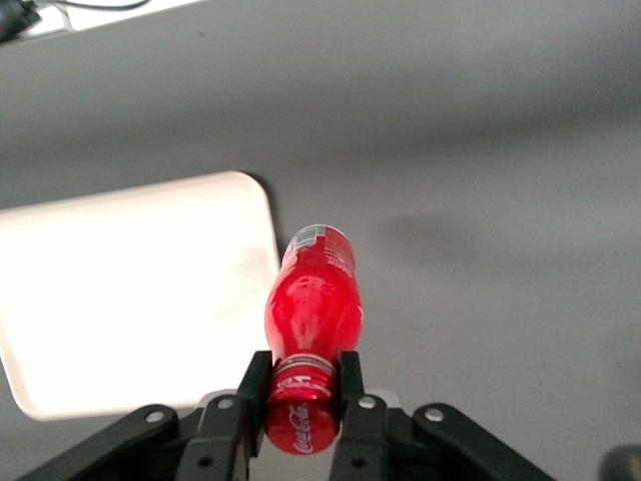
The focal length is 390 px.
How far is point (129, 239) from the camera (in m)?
0.444
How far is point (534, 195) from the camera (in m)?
0.401
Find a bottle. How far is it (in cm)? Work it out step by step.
Position in the image: (312, 301)
Opposite edges: (266, 339), (358, 339)
Size in the image = 358 - 266 = 92 px
Physical size ≈ 4.1 cm
Distance = focal length · physical size / size in the image = 390 · 4.1 / 92 = 17.4 cm
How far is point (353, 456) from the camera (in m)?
0.079
